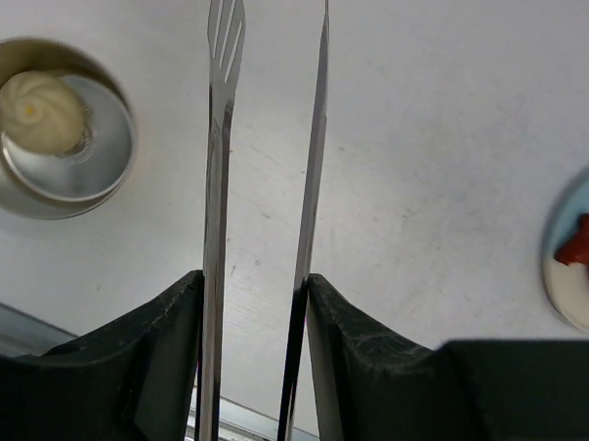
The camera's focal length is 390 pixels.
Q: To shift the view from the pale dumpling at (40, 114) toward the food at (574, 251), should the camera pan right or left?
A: right
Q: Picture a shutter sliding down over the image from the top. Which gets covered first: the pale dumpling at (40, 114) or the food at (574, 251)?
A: the pale dumpling
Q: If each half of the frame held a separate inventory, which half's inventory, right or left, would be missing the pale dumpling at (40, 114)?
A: right
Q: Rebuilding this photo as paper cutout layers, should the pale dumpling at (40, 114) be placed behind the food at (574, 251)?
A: no
